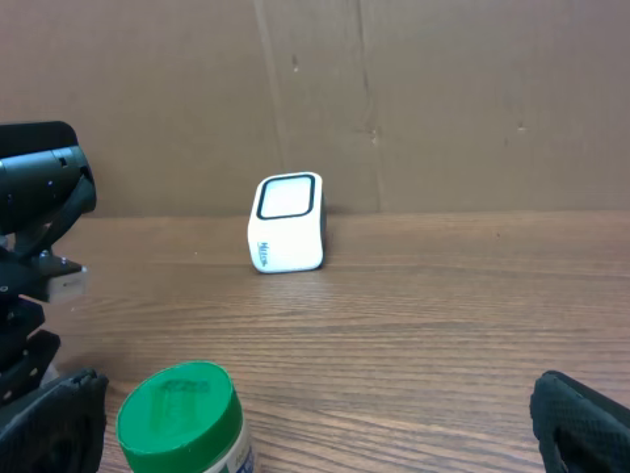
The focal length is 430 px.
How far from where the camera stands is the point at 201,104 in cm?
67.8

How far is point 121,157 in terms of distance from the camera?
0.789 m

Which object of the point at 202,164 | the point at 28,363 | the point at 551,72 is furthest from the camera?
the point at 202,164

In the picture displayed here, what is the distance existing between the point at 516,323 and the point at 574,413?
12.94 inches

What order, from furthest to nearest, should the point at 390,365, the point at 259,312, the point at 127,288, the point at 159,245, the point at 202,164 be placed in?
the point at 202,164, the point at 159,245, the point at 127,288, the point at 259,312, the point at 390,365

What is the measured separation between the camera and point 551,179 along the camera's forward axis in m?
0.547

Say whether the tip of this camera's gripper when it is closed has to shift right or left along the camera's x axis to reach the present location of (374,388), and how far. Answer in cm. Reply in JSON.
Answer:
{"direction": "right", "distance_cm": 4.5}

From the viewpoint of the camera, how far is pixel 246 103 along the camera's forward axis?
648 mm

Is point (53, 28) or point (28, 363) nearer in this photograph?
point (28, 363)

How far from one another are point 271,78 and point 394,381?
0.461 meters

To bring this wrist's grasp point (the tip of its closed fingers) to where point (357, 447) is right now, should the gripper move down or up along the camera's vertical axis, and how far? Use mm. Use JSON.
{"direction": "down", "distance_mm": 110}

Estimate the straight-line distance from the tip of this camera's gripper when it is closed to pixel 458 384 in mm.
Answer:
267

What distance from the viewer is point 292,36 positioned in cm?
57.9

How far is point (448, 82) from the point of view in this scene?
0.538 metres

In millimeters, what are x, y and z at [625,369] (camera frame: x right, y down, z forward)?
(233, 100, 309)

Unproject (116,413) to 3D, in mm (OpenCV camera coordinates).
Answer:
(-166, 147, 360)

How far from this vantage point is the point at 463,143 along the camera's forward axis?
0.565 metres

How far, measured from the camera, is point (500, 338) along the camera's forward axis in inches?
14.24

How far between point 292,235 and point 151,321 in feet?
0.600

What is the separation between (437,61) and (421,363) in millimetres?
379

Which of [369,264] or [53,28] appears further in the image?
[53,28]

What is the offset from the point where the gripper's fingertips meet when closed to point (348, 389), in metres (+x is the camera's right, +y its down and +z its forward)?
(0.024, 0.088, 0.246)

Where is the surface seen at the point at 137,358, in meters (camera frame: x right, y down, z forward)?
(-0.174, 0.119, 0.423)

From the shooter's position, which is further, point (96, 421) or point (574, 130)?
point (574, 130)

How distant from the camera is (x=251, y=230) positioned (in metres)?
0.519

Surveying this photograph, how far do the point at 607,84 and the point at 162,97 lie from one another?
632 mm

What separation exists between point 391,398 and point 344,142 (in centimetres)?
39.7
